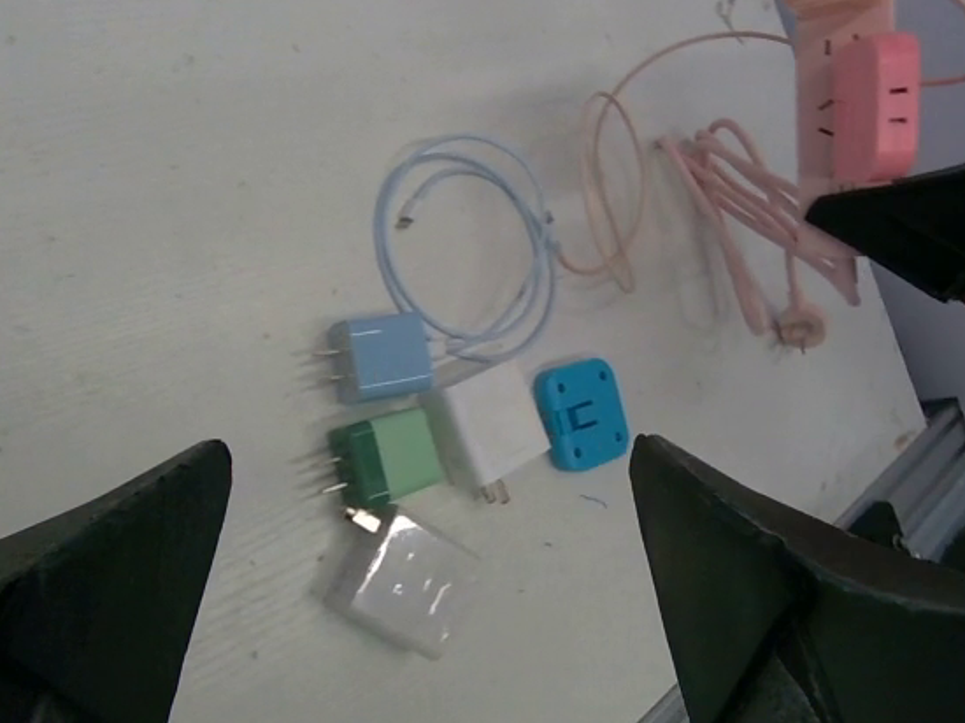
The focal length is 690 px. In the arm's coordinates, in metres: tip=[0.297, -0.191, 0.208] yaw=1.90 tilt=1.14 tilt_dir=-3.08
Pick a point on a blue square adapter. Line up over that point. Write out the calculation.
Blue square adapter: at (576, 395)
Going straight down, the gripper lands at: (224, 466)
Offset right in the picture ≈ 0.202 m
Offset up in the picture ≈ 0.047 m
Picture right, in the arm's axes = (cos(yaw), sin(yaw)) = (cos(1.90), sin(1.90)) = (-0.323, 0.946)
Picture up, in the arm's axes = (-sin(yaw), cos(yaw)) = (-0.946, -0.323)
Move = offset right × picture right + offset up × picture up = 0.202 × (-0.323, 0.946) + 0.047 × (-0.946, -0.323) = (-0.110, 0.176) m
New position = tip + move = (0.297, -0.191) + (-0.110, 0.176) = (0.187, -0.015) m
Length of the move = √((-0.110)² + 0.176²) = 0.208 m
Lined up before moving (within 0.02 m)? 0.208 ≥ 0.02, so no
